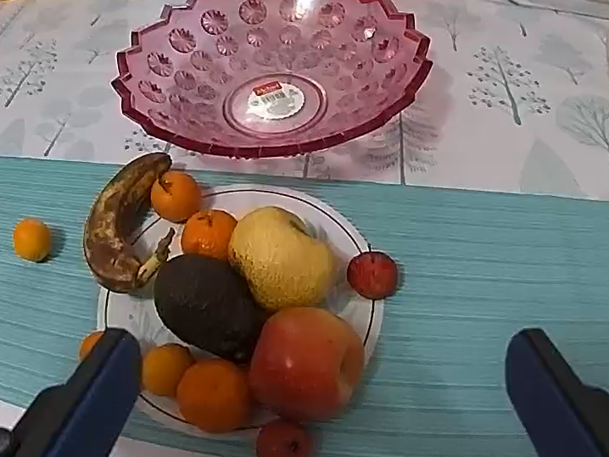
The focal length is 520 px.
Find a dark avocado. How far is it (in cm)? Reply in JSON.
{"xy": [206, 302], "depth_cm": 29.7}
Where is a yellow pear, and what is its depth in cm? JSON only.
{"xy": [283, 257], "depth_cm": 30.6}
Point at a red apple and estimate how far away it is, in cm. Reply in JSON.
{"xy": [310, 361], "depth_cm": 26.5}
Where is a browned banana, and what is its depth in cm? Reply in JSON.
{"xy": [114, 231], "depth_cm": 35.5}
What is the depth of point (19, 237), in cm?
35.5
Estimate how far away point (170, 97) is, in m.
0.452
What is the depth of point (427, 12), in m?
0.601
